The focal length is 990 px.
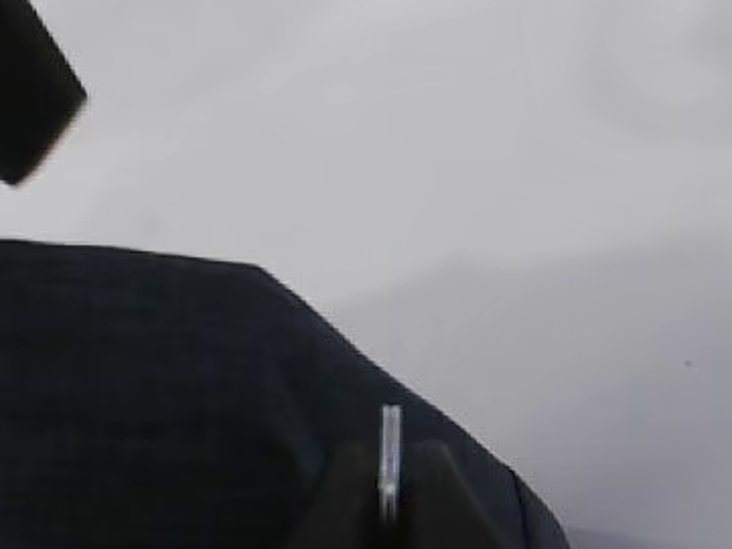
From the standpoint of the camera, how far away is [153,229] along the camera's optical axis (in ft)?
1.358

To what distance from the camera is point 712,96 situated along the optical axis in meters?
0.345

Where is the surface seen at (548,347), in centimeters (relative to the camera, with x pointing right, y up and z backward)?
(5.9, -2.3, -31.7)

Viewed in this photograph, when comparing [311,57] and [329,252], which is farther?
[311,57]

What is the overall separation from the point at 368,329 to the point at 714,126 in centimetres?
13.7

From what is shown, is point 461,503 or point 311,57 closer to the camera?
point 461,503

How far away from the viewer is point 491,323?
1.083 ft

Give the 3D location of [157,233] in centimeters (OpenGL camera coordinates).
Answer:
(-8.5, 1.7, -41.1)

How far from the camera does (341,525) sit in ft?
0.312

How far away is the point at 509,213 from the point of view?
351mm

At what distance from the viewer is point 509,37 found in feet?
1.306

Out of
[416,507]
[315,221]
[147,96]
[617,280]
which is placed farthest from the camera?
[147,96]

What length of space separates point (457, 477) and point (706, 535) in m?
0.187

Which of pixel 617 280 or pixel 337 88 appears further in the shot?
pixel 337 88

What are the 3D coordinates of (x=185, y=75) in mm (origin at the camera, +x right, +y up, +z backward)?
(-82, 91, -462)

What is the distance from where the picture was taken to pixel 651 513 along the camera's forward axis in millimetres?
276

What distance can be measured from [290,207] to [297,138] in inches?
1.42

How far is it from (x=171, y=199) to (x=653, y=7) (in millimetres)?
207

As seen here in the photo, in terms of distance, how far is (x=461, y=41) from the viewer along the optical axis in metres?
0.408

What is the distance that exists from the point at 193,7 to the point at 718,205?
0.923ft

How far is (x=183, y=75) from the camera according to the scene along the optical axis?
0.463m

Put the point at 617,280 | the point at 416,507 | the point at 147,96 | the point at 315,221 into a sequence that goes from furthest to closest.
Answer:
the point at 147,96
the point at 315,221
the point at 617,280
the point at 416,507

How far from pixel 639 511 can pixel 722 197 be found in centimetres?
10.9
